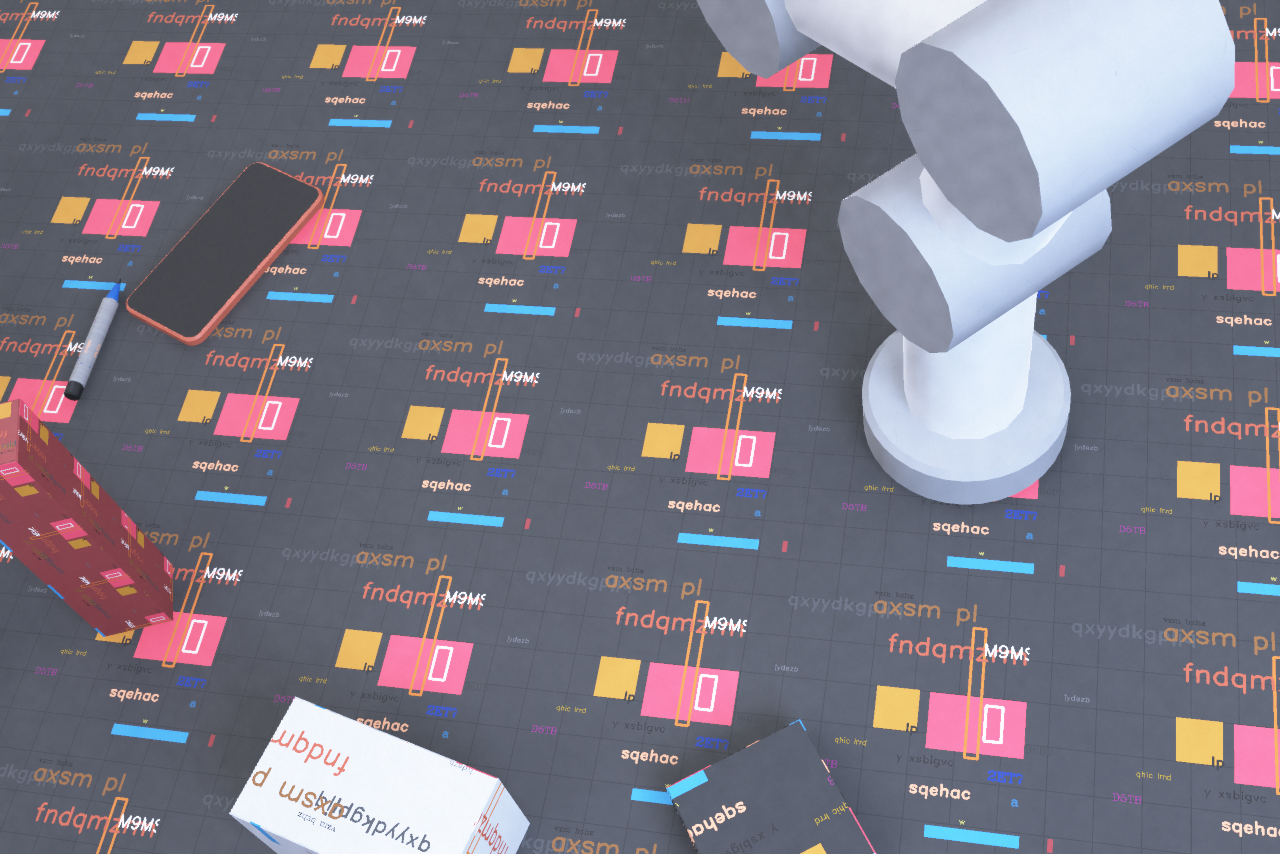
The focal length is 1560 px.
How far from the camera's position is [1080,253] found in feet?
2.481

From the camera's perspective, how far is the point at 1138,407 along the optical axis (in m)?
0.911

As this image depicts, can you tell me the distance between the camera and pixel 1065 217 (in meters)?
0.699

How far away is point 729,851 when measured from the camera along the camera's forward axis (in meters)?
0.787

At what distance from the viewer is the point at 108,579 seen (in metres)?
0.883

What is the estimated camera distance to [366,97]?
1.141 meters

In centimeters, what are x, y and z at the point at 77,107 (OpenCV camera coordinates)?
(-42.6, -24.2, 118.2)

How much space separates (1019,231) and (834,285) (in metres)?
0.369

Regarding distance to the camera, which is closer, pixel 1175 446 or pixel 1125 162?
pixel 1125 162

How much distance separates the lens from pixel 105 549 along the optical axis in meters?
0.858

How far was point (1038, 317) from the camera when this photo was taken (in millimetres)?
954

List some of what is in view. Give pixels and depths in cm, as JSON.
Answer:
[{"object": "pen", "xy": [92, 344], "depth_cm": 104.5}]

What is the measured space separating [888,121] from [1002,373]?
11.36 inches

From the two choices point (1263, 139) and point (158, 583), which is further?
point (1263, 139)

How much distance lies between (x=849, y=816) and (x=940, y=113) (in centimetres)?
36.0

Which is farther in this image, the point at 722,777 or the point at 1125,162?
the point at 722,777

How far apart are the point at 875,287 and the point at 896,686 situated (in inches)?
8.62

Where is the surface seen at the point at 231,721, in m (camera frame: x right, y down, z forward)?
(-0.234, 0.169, 0.896)
